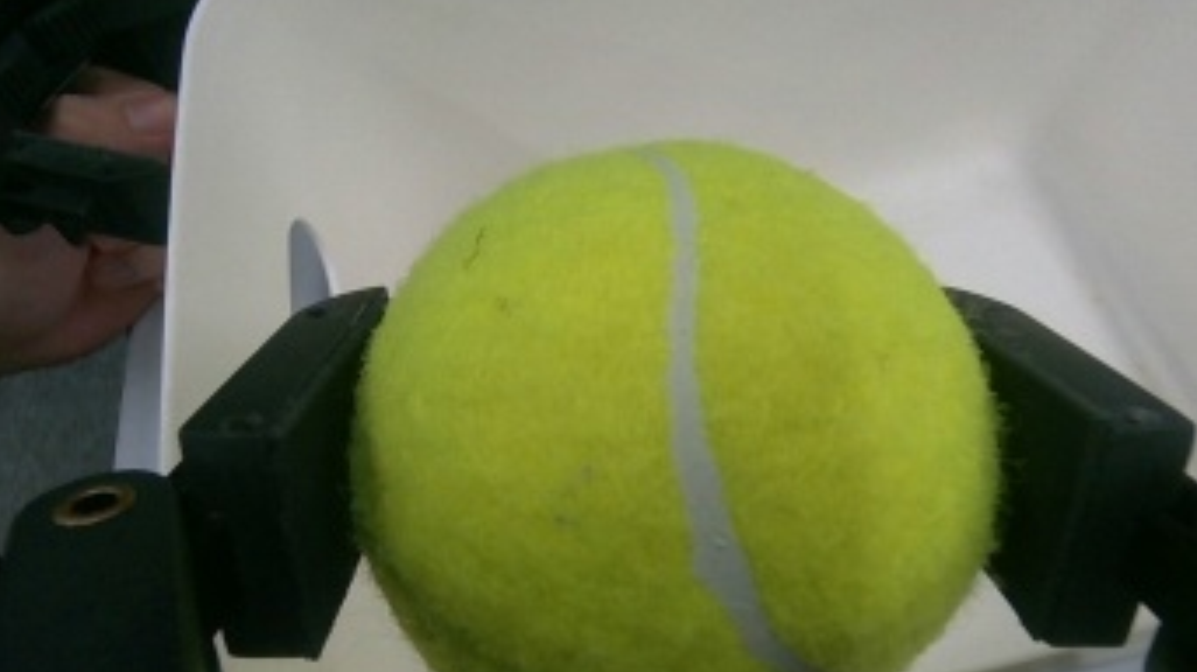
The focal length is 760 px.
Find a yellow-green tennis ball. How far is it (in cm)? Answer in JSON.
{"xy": [673, 460], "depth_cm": 6.5}
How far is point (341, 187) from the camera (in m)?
0.20
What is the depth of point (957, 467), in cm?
7.3
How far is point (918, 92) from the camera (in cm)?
25.7
